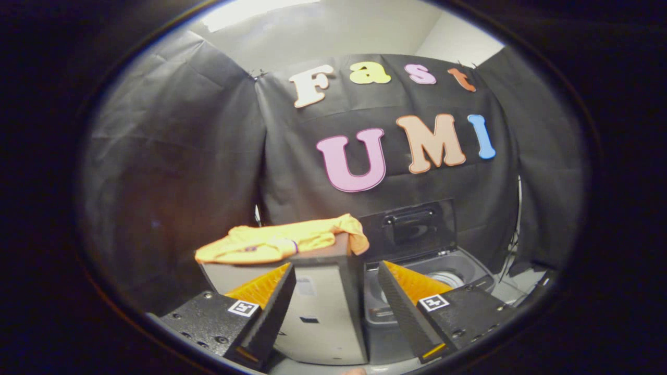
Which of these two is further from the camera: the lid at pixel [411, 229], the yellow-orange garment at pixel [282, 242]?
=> the lid
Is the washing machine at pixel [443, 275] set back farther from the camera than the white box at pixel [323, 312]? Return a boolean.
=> true
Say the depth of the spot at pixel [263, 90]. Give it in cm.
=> about 76.4 cm
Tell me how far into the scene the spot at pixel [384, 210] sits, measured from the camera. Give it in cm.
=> about 73.8 cm
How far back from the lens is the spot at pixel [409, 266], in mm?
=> about 502 mm
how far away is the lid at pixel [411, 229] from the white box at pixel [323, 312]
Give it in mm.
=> about 401 mm
